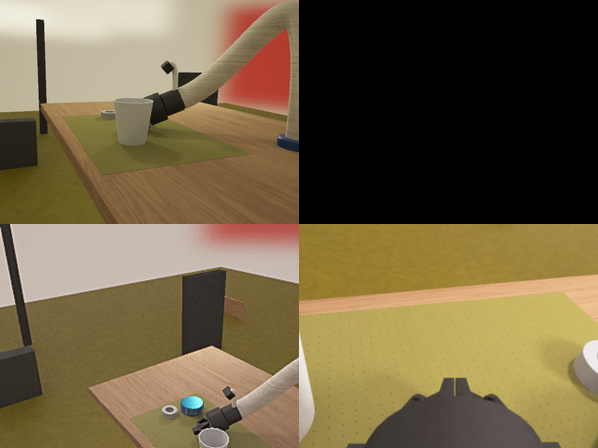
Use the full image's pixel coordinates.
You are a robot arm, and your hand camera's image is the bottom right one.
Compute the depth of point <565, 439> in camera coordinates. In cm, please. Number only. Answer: 16.4
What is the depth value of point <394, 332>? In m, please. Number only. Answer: 0.229
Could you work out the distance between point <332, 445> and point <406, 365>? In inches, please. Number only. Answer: 3.0
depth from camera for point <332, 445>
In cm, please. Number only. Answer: 14.8
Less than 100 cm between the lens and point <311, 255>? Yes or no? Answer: No.
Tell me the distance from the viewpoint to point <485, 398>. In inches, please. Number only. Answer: 5.2
